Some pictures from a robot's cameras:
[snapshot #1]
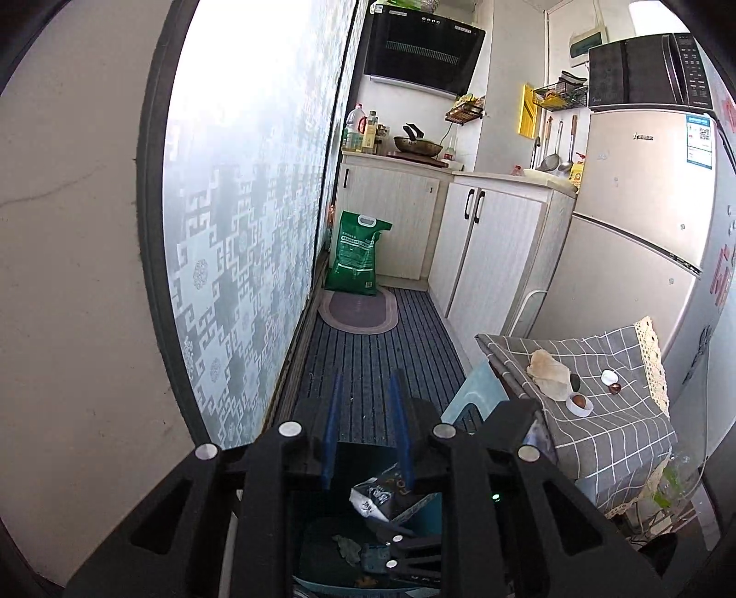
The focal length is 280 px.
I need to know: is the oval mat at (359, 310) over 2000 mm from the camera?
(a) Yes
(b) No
(b)
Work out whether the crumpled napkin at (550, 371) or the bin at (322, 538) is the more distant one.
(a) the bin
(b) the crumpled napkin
(a)
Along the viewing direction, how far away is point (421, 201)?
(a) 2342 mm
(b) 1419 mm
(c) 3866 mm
(b)
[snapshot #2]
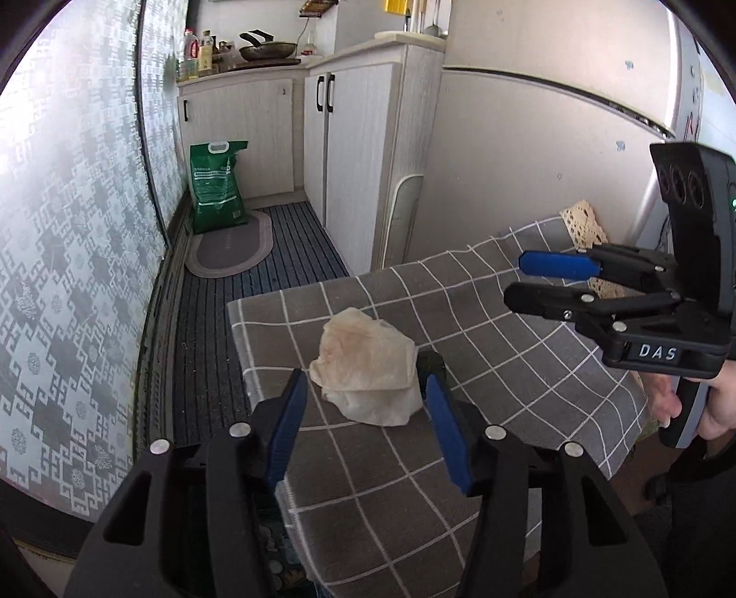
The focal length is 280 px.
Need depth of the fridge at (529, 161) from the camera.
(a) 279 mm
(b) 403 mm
(a)
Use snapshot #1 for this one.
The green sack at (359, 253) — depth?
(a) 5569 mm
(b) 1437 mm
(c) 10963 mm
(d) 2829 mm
(b)
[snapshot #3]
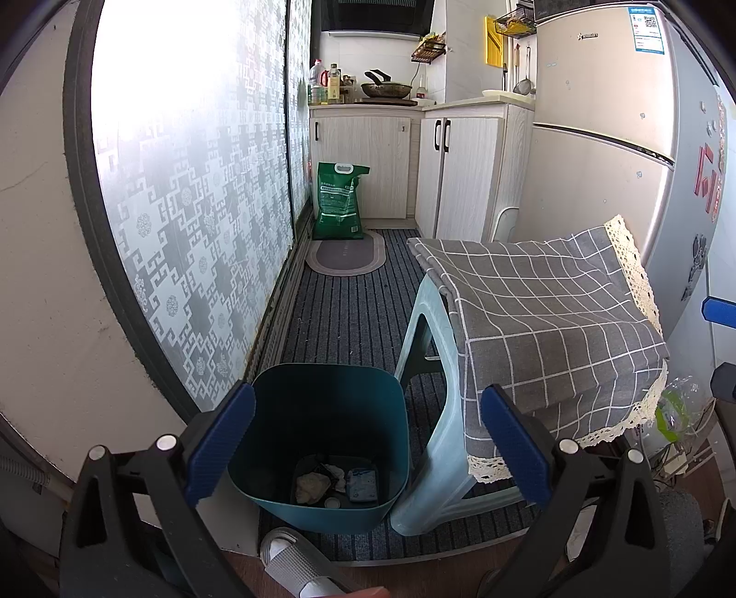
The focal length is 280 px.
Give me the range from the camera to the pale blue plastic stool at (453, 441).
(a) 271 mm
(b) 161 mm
(a)
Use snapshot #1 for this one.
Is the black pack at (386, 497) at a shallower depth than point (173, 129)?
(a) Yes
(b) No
(b)
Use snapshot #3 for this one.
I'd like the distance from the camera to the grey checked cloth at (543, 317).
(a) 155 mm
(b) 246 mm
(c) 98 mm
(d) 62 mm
(b)
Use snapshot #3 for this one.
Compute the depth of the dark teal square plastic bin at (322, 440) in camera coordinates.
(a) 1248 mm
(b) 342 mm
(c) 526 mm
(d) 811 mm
(c)
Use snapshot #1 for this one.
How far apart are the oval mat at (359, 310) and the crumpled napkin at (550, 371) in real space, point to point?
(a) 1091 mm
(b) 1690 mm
(a)
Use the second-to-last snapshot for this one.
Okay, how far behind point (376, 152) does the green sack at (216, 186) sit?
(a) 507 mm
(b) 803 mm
(a)
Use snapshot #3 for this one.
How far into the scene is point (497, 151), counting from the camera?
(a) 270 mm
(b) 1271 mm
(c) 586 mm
(c)
